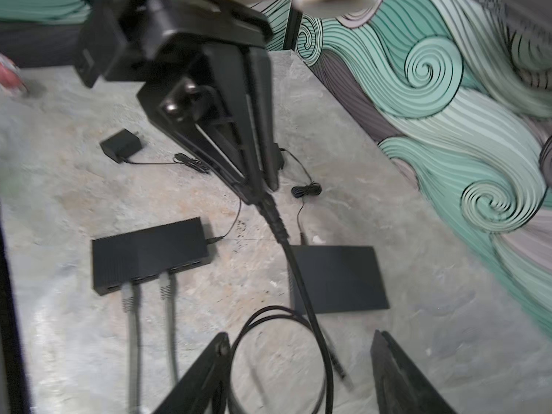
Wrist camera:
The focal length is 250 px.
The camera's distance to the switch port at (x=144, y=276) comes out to 35.6 centimeters.
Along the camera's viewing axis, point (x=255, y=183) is 15.0 centimeters out.
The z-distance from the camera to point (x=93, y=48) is 12.1 centimeters.
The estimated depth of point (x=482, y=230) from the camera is 51.0 centimeters.
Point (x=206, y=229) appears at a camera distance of 43.2 centimeters.
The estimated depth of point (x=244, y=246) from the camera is 42.8 centimeters.
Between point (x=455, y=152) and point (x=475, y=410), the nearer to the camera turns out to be point (x=475, y=410).
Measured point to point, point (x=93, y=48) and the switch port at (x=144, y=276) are 29.5 centimeters apart.
